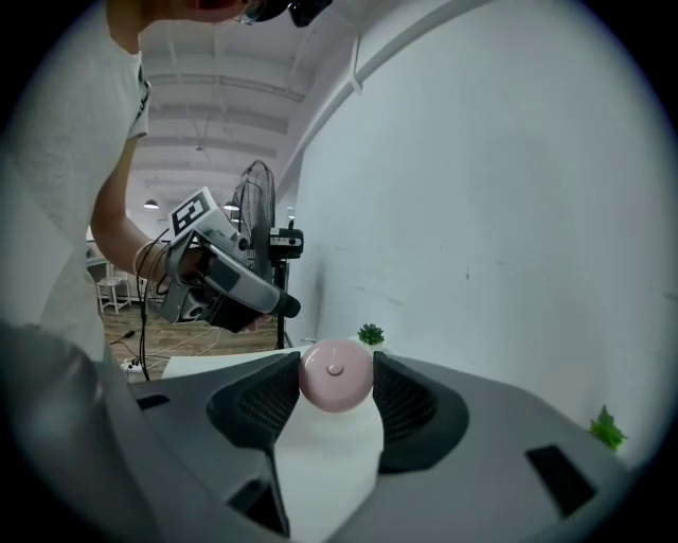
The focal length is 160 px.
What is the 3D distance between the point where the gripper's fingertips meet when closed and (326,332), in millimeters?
774

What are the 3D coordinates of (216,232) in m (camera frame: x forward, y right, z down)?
(0.158, -0.143, -0.050)

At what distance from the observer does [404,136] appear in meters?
0.420

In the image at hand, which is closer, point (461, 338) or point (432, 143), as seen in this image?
point (461, 338)

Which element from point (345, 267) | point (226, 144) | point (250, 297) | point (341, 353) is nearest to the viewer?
point (341, 353)

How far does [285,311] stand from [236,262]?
68mm

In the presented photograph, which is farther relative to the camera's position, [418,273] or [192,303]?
[418,273]

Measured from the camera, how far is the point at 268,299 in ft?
0.457

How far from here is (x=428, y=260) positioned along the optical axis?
1.254 ft

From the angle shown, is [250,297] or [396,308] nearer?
[250,297]

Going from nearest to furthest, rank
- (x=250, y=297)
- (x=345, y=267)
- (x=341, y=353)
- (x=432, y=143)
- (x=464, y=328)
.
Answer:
1. (x=341, y=353)
2. (x=250, y=297)
3. (x=464, y=328)
4. (x=432, y=143)
5. (x=345, y=267)

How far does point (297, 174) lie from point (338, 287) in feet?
6.264

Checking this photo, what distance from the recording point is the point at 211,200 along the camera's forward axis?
0.469 ft

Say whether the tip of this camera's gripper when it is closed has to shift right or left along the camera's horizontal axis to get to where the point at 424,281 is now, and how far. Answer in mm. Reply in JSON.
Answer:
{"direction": "right", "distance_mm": 231}

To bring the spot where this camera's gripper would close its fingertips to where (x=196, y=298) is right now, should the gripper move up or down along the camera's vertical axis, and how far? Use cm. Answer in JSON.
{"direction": "up", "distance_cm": 2.7}

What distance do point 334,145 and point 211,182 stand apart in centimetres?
443.6

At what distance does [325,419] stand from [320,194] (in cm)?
109.7

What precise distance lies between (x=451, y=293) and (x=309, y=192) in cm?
118.1

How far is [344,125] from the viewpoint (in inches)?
29.45

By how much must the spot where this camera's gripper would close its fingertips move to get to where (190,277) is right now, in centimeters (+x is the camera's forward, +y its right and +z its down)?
(3.5, -16.0, -5.1)

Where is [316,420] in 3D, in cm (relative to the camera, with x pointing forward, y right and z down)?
(20.7, -3.7, 23.6)

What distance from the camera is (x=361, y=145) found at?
0.615 meters

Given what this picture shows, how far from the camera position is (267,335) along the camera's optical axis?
1.683 meters

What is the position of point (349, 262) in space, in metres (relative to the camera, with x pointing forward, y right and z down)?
(0.687, 0.044, -0.055)

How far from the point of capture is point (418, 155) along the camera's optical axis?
0.384 meters

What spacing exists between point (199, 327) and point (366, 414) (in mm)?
2139

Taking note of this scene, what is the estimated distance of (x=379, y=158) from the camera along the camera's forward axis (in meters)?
0.526
